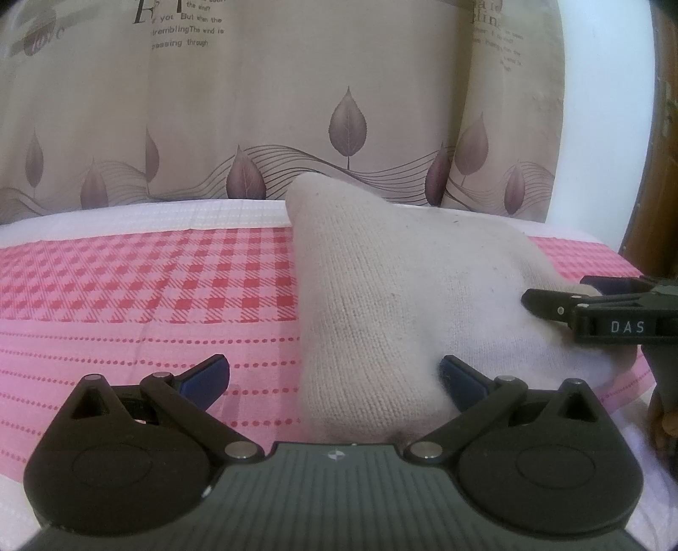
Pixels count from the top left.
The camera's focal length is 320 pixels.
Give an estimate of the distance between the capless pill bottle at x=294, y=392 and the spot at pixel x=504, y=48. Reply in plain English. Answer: I'd need a view that shows the capless pill bottle, and this one doesn't.
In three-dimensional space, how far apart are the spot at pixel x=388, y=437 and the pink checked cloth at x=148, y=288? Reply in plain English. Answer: They're about 22cm apart.
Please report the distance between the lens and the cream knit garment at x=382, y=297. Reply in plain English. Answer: I'd estimate 13cm.
